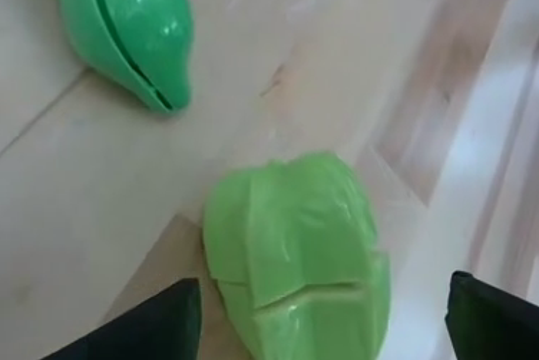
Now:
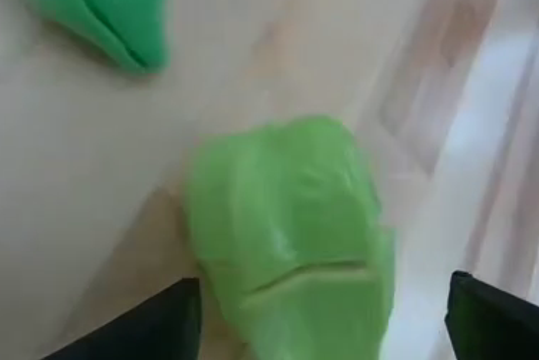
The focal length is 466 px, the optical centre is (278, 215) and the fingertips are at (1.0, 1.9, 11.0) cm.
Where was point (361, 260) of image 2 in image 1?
[359, 281]
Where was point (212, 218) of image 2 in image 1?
[226, 243]
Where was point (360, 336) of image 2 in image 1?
[357, 351]
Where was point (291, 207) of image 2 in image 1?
[298, 234]
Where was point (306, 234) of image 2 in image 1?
[310, 258]
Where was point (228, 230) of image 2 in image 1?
[240, 253]
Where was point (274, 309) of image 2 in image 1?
[280, 324]
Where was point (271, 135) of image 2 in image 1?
[281, 171]
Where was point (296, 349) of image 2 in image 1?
out of view
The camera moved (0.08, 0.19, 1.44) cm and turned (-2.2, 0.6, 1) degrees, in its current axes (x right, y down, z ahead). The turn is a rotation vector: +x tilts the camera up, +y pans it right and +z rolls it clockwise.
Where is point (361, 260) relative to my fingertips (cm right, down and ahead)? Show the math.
Match in image 1: (359, 281)
Lens distortion: small
Corrected for the turn = (359, 281) rotated by (2.2, -0.6, -1) degrees = (355, 261)
Shift in x = 355 - 361 = -6 px, too small to triangulate
Depth ≈ 10.3 cm
Right of the camera = (x - centre x) * depth / focal length = (361 - 278) * 10.3 / 466 = 1.8 cm
Down from the camera = (y - centre y) * depth / focal length = (260 - 215) * 10.3 / 466 = 1.0 cm
Offset = (right, down, depth) - fingertips = (1.8, 1.0, 10.3) - (1.0, 1.9, 11.0) = (0.8, -0.9, -0.7) cm
Is that point where the fingertips would close? maybe
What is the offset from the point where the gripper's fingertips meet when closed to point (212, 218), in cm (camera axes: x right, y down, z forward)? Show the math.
Match in image 1: (226, 243)
Lens distortion: small
Corrected for the turn = (226, 243) rotated by (2.2, -0.6, -1) degrees = (221, 226)
Shift in x = 221 - 212 = 9 px, too small to triangulate
Depth ≈ 10.5 cm
Right of the camera = (x - centre x) * depth / focal length = (212 - 278) * 10.5 / 466 = -1.5 cm
Down from the camera = (y - centre y) * depth / focal length = (218 - 215) * 10.5 / 466 = 0.1 cm
Offset = (right, down, depth) - fingertips = (-1.5, 0.1, 10.5) - (1.0, 1.9, 11.0) = (-2.5, -1.8, -0.5) cm
Is that point where the fingertips would close? no
